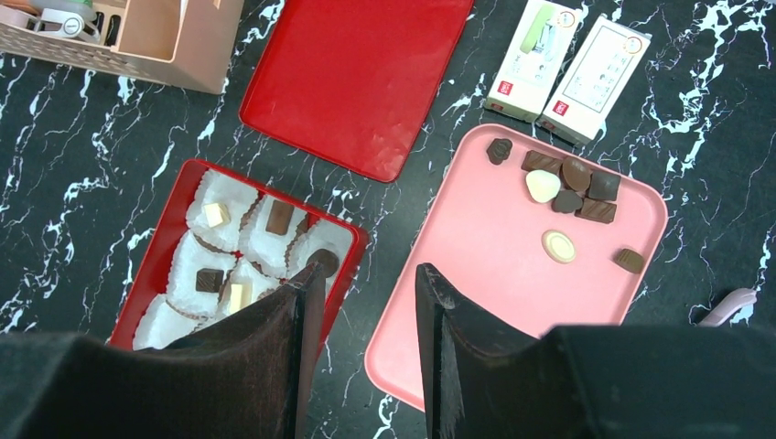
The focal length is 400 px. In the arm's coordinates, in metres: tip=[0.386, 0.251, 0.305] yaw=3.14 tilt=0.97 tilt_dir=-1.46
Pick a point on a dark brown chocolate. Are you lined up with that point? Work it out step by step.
Dark brown chocolate: at (575, 171)
Spot straight below the gripper: (419, 262)
Error right in the picture ~ 0.159 m
Error up in the picture ~ 0.090 m
Picture right, in the arm's axes = (cos(yaw), sin(yaw)) = (cos(3.14), sin(3.14)) = (-1.000, 0.002)
Picture up, in the arm's axes = (-sin(yaw), cos(yaw)) = (-0.002, -1.000)
Move = error right * picture right + error up * picture up = 0.159 * (-1.000, 0.002) + 0.090 * (-0.002, -1.000) = (-0.159, -0.090) m
New position = tip + move = (0.386, 0.251) + (-0.159, -0.090) = (0.227, 0.161) m
Length of the move = sqrt((-0.159)**2 + (-0.090)**2) = 0.183 m
Lined up (within 0.02 m)? 0.183 >= 0.02, so no
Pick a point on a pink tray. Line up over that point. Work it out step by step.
Pink tray: at (486, 224)
Spot straight below the gripper: (419, 262)
Error right in the picture ~ 0.072 m
Error up in the picture ~ 0.039 m
Picture right, in the arm's axes = (cos(yaw), sin(yaw)) = (cos(3.14), sin(3.14)) = (-1.000, 0.002)
Picture up, in the arm's axes = (-sin(yaw), cos(yaw)) = (-0.002, -1.000)
Move = error right * picture right + error up * picture up = 0.072 * (-1.000, 0.002) + 0.039 * (-0.002, -1.000) = (-0.072, -0.039) m
New position = tip + move = (0.386, 0.251) + (-0.072, -0.039) = (0.314, 0.212) m
Length of the move = sqrt((-0.072)**2 + (-0.039)**2) = 0.082 m
Lined up before the move (within 0.02 m)? 0.082 >= 0.02, so no
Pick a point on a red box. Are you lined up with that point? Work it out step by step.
Red box: at (149, 285)
Spot straight below the gripper: (419, 262)
Error right in the picture ~ -0.293 m
Error up in the picture ~ -0.024 m
Picture right, in the arm's axes = (cos(yaw), sin(yaw)) = (cos(3.14), sin(3.14)) = (-1.000, 0.002)
Picture up, in the arm's axes = (-sin(yaw), cos(yaw)) = (-0.002, -1.000)
Move = error right * picture right + error up * picture up = -0.293 * (-1.000, 0.002) + (-0.024) * (-0.002, -1.000) = (0.293, 0.023) m
New position = tip + move = (0.386, 0.251) + (0.293, 0.023) = (0.679, 0.274) m
Length of the move = sqrt(0.293**2 + 0.023**2) = 0.294 m
Lined up (within 0.02 m)? 0.294 >= 0.02, so no
